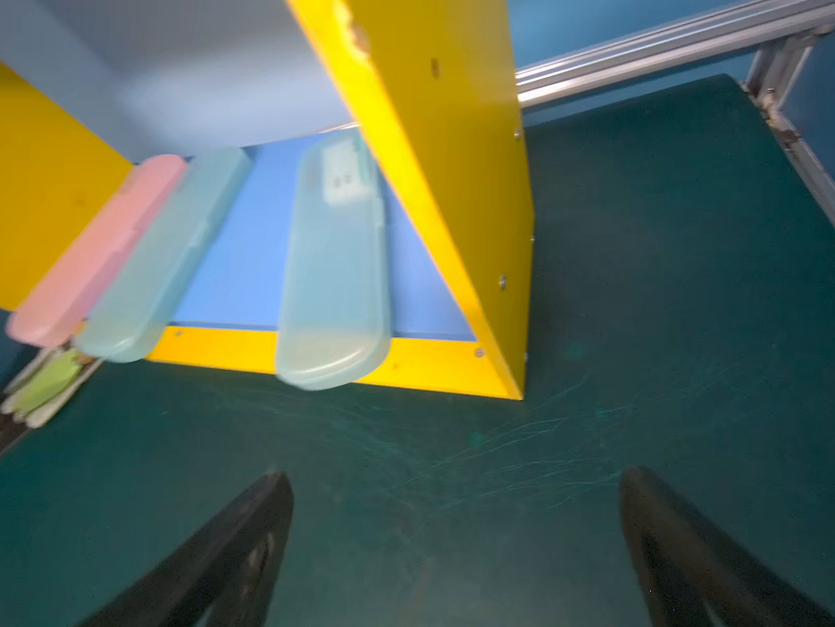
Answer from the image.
[request] Looking at the image, is the counter pink case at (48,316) situated on the gripper's left or right?
[reply] It's left for the counter pink case.
[request] What forward advance puts the fingertips level with the counter pink case?
[reply] Estimated 8.3 inches.
